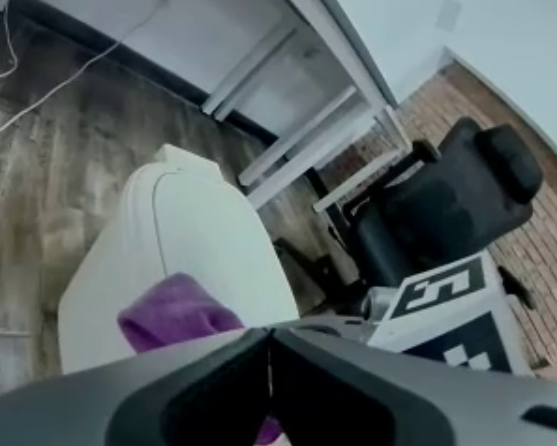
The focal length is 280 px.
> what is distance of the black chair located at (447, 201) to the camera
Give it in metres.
Roughly 1.067 m from the viewpoint.
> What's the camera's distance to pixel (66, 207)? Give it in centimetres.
Estimated at 59.3 cm.
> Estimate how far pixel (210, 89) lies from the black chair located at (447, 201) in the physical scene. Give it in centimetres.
Close to 130.7 cm.
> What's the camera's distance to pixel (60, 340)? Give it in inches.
Roughly 17.1 in.
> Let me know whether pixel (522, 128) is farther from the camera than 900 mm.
Yes.
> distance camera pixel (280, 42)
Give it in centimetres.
Roughly 126.7 cm from the viewpoint.
